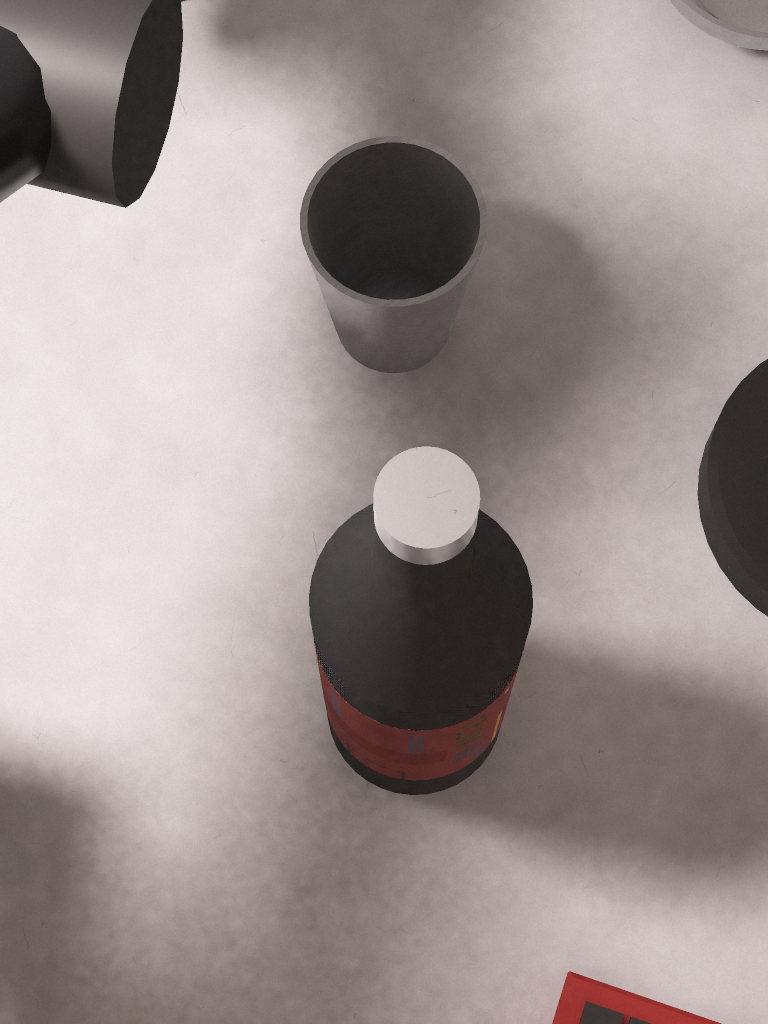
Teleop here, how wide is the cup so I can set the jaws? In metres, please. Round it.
0.07

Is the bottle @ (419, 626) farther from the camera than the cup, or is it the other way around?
cup

